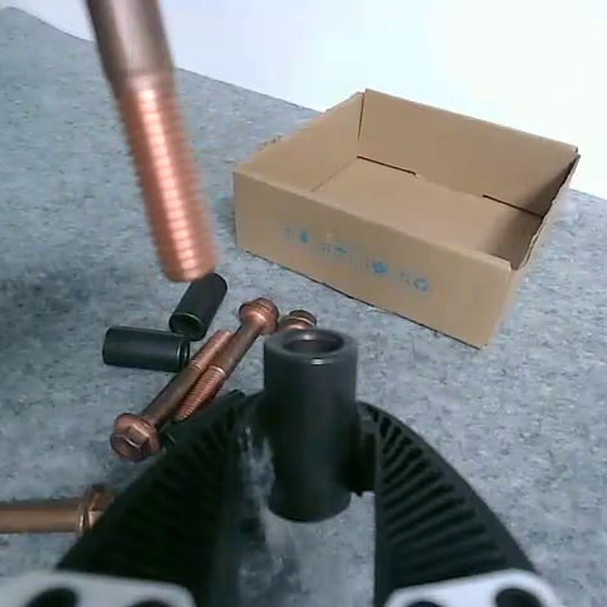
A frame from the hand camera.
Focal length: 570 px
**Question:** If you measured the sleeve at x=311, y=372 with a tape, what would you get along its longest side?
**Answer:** 3.8 centimeters.

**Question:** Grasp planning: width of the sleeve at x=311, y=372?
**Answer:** 1.9 centimeters.

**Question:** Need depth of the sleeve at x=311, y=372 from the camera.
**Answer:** 10.5 centimeters.

